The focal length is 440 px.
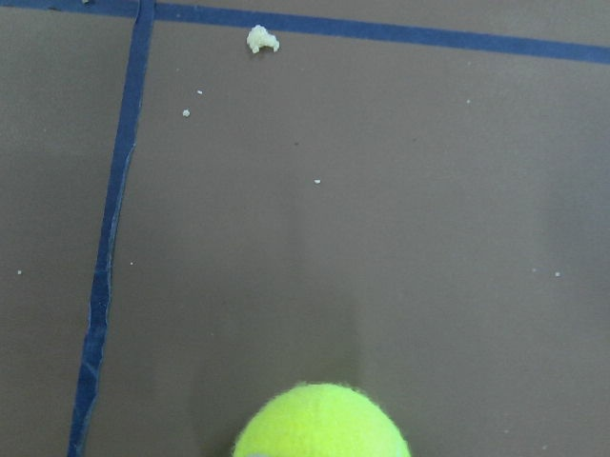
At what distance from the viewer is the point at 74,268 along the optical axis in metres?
0.210

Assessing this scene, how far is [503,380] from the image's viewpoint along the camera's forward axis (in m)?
0.208

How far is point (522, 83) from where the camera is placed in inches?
9.08

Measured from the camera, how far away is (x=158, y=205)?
215mm

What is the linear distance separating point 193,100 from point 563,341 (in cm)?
21.6

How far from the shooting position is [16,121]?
220mm

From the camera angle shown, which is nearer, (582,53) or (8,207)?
(8,207)

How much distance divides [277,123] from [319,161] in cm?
2.9

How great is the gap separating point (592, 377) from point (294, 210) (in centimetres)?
16.3

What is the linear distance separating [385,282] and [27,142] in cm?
18.9

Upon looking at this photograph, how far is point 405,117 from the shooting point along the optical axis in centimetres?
22.6

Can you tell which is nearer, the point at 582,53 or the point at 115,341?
the point at 115,341

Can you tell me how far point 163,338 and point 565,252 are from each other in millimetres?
199

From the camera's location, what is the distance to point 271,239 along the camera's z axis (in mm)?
215

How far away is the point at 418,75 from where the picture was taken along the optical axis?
0.753ft

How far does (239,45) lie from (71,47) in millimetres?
86

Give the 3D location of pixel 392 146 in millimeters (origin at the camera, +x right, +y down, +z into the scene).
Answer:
(44, -43, 223)

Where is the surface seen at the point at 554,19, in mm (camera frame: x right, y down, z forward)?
(134, -114, 237)

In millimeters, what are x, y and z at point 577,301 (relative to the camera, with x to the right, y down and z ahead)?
(132, 34, 215)

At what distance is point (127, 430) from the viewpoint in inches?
7.87
